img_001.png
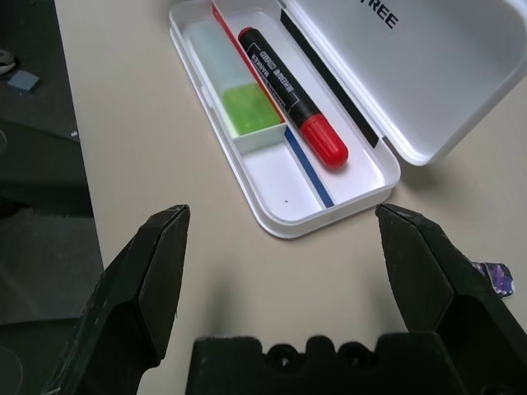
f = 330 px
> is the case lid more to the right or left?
right
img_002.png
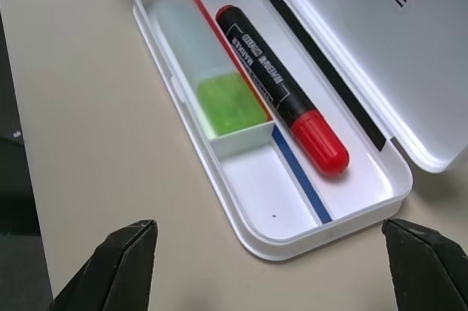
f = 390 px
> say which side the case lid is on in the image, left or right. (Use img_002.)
right
